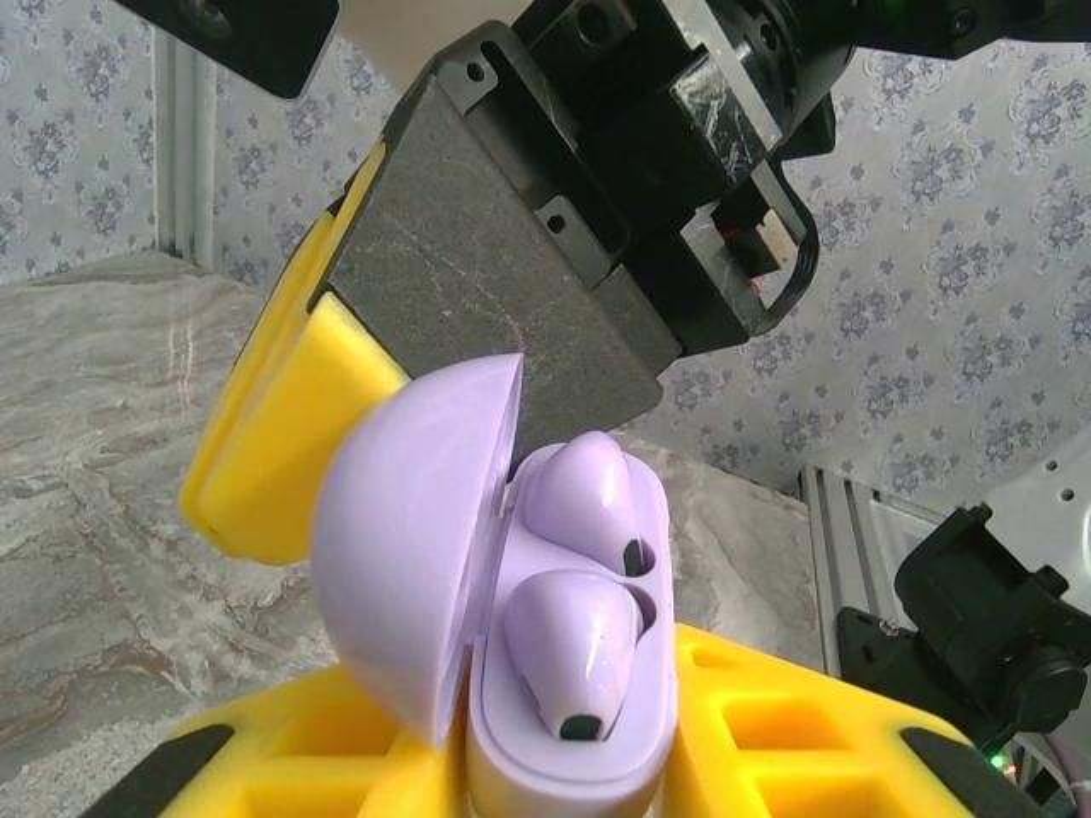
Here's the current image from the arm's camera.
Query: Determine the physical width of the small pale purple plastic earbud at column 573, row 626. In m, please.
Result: 0.012
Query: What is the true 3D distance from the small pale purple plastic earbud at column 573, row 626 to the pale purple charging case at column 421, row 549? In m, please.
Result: 0.015
